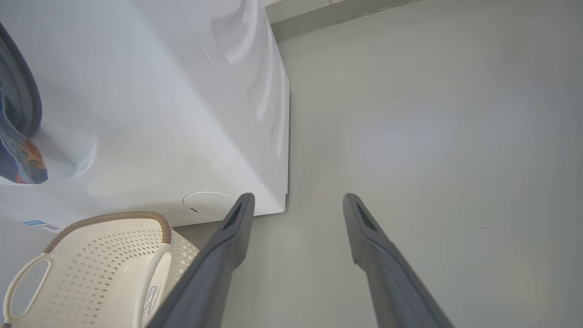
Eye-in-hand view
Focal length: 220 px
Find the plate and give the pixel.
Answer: No plate in this image.
